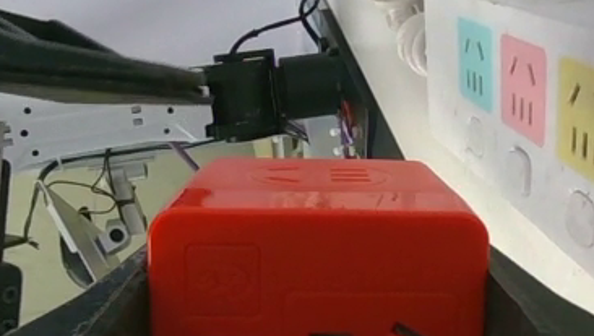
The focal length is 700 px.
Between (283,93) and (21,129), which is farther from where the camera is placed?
(283,93)

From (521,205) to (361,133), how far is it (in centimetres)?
38.3

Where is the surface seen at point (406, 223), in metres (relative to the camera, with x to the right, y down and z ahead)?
(0.018, 0.009, 0.116)

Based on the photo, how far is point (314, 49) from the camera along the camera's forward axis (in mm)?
848

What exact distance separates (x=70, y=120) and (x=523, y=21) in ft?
1.431

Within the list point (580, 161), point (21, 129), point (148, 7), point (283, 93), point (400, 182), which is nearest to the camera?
point (400, 182)

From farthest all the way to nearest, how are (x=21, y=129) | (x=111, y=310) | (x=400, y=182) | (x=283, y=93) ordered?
(x=283, y=93) → (x=21, y=129) → (x=400, y=182) → (x=111, y=310)

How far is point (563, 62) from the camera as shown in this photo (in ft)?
0.683

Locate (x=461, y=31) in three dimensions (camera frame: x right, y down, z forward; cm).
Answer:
(6.7, -5.5, 28.3)

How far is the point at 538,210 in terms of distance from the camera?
0.781 feet

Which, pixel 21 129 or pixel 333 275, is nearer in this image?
pixel 333 275

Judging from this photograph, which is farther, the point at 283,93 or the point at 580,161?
the point at 283,93

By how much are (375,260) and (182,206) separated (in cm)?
3.4

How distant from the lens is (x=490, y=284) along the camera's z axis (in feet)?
0.384

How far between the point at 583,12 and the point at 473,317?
0.130 metres

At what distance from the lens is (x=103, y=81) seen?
0.569 feet

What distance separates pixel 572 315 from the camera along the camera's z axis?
0.319ft

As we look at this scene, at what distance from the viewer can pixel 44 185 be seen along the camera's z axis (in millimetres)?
1073

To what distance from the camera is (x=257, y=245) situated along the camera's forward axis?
116 mm

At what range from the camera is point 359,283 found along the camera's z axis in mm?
117

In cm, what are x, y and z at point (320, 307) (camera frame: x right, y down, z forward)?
(0.4, 2.3, 11.7)

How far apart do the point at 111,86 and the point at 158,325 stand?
76mm

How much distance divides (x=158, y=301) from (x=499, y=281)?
0.186 ft
